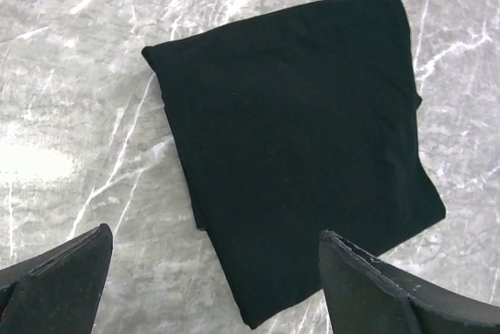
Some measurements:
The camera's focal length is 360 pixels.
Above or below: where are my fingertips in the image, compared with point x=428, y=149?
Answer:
Below.
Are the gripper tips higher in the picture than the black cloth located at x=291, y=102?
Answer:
No.
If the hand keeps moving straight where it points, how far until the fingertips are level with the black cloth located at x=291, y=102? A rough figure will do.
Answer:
21 centimetres.
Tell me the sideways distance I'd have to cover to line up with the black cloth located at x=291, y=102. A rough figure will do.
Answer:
Right by 7 centimetres.
